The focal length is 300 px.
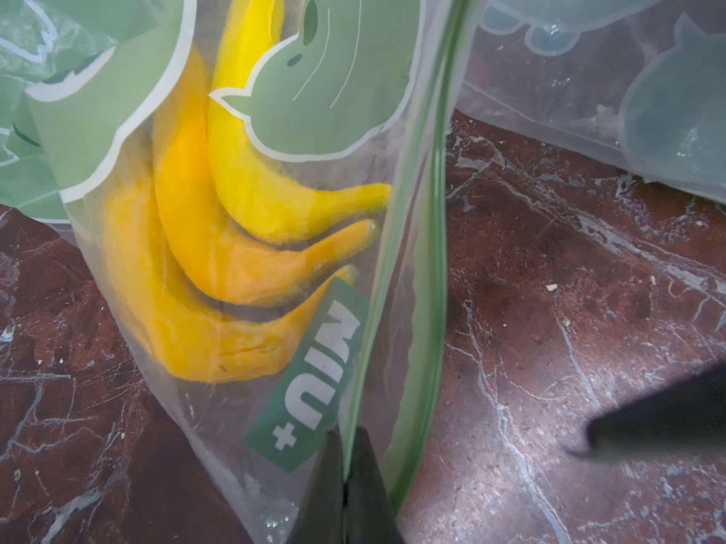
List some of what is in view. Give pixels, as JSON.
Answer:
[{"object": "green zip strip", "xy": [422, 236]}]

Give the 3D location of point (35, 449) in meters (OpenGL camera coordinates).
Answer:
(-0.190, -0.097, -0.166)

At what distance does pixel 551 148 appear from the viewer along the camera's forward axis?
17.2 cm

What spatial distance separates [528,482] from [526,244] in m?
0.105

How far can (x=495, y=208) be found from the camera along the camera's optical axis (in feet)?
0.554

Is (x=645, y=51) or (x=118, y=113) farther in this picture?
(x=645, y=51)

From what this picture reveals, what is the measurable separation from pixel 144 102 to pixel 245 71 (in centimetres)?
5.6

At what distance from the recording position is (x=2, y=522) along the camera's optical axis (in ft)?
0.524

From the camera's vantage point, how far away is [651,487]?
5.40 inches

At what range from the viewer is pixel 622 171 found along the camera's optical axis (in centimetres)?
16.6

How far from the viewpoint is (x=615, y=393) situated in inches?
5.73

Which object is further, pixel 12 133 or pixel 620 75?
pixel 620 75

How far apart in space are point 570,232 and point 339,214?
0.119m

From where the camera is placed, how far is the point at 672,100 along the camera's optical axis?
0.561 feet

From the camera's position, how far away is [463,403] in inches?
5.93

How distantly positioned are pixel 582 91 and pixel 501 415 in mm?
171

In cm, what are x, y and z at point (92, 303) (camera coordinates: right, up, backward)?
(-17.0, -1.9, -18.2)
